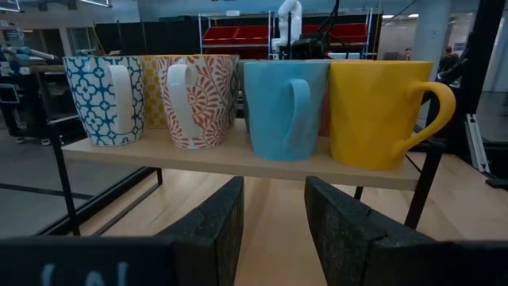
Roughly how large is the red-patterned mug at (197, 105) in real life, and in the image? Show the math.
Actual size ≈ 10.3 cm
Edge pixels: (197, 56), (197, 148)
Size in the image = 148 - 56 = 92 px
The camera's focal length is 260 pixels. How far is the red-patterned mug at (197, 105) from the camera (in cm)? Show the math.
Distance from the camera = focal length * actual size / size in the image = 260 * 10.3 / 92 = 29.1 cm
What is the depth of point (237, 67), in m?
0.335
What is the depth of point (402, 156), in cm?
23.7
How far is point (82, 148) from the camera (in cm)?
30.6
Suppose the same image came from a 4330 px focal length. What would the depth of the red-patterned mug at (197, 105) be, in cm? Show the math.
Distance from the camera = focal length * actual size / size in the image = 4330 * 10.3 / 92 = 484.8 cm
